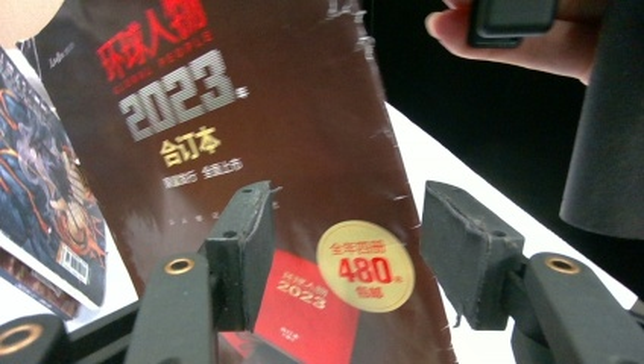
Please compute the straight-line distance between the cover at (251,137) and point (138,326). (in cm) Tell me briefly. The distance of the cover at (251,137) from point (138,326) is about 10.8 cm.
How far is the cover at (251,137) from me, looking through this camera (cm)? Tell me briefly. The camera is separated from the cover at (251,137) by 15.0 cm.
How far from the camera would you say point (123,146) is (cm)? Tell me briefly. Seen from the camera, point (123,146) lies at a depth of 18.7 cm.
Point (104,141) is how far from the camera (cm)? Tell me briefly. Point (104,141) appears at a camera distance of 19.2 cm.
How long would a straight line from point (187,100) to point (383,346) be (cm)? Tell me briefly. The actual distance between point (187,100) and point (383,346) is close to 15.0 cm.
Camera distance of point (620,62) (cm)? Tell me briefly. The z-distance from the camera to point (620,62) is 10.5 cm.
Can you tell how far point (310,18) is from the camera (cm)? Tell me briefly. Along the camera's viewing axis, point (310,18) is 12.2 cm out.
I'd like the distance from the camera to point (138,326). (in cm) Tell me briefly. The distance between the lens and point (138,326) is 5.0 cm.
